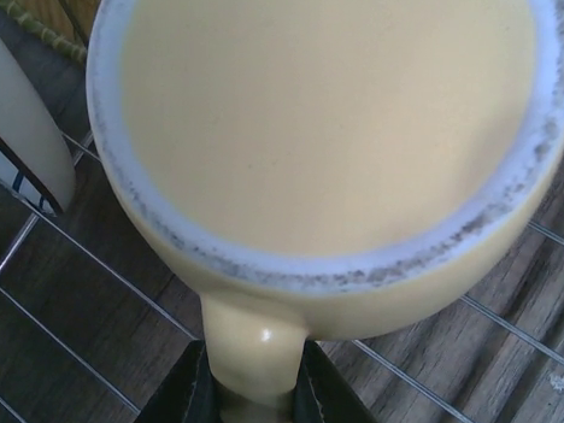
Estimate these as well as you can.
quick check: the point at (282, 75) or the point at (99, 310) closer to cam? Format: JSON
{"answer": "point at (282, 75)"}
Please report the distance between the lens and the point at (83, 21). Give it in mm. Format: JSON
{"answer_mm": 175}
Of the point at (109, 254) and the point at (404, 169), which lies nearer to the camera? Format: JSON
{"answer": "point at (404, 169)"}
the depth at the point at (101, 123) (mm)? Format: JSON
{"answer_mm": 72}
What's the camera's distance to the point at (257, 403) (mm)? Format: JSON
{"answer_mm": 83}
